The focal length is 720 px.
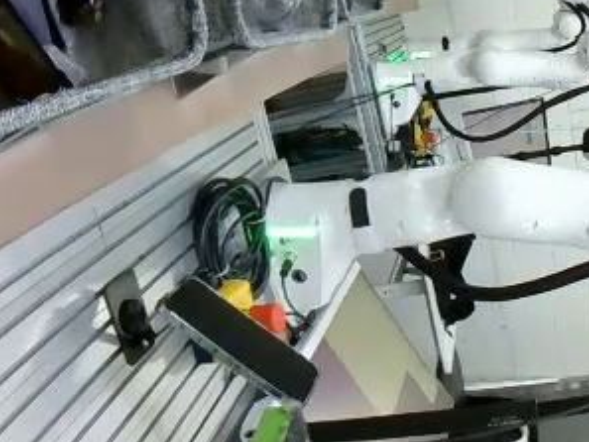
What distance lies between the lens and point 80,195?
1.366ft

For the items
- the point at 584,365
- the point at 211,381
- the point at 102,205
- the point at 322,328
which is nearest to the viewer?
the point at 102,205

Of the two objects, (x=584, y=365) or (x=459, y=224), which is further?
(x=584, y=365)

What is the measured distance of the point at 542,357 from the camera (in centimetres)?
395.0

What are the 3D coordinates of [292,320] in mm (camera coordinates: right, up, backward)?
(-4, -146, -1056)

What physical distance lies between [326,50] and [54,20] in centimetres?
65.9

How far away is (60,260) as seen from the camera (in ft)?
2.022

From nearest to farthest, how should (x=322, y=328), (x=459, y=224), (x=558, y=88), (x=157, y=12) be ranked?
(x=157, y=12) → (x=459, y=224) → (x=322, y=328) → (x=558, y=88)

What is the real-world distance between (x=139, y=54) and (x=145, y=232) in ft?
1.254

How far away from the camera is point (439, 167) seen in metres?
0.990

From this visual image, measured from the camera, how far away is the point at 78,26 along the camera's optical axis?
0.398 m

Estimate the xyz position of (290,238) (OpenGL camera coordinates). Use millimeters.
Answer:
(-6, -25, -1010)

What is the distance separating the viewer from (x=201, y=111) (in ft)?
1.960

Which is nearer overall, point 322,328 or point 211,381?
point 211,381

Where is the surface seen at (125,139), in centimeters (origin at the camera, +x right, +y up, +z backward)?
(-11.4, 5.4, -47.4)

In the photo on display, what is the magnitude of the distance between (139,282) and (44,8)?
0.396 meters

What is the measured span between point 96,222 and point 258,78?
0.227m

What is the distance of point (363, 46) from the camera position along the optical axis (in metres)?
2.071

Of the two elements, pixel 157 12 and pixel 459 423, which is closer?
pixel 157 12

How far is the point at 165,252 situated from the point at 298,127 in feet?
4.664

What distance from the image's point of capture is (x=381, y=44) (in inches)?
92.99

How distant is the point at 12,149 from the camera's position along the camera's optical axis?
36.0 cm

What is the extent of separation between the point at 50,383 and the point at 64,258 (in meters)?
0.114
